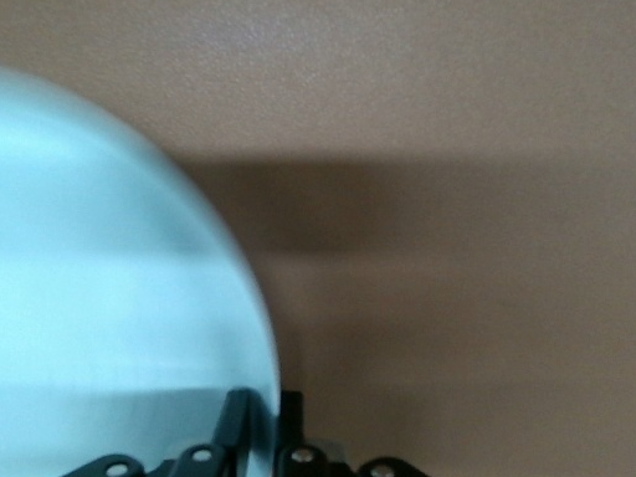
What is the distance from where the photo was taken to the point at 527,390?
0.159 meters

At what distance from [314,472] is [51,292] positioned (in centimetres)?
9.0

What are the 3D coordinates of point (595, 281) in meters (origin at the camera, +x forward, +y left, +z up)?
(0.152, -0.086, -0.013)

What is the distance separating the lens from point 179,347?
0.464 ft

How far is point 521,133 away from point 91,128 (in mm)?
121

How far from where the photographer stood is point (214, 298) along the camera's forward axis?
13.9 cm

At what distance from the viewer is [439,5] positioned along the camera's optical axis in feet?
0.437

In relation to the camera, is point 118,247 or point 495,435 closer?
point 118,247

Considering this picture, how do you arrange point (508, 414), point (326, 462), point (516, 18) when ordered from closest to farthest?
point (326, 462), point (516, 18), point (508, 414)

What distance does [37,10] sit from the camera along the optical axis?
12.9 cm

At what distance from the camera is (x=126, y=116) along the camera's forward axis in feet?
0.444

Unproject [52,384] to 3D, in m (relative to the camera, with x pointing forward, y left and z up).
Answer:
(0.143, 0.081, -0.045)

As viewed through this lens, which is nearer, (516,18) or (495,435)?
(516,18)

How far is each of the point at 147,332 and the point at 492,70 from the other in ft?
0.410

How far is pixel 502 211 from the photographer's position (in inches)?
5.75

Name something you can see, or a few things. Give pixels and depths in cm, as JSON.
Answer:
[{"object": "plate", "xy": [60, 319], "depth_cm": 13.8}]

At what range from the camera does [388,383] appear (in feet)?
0.514

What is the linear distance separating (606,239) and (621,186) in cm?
1.6
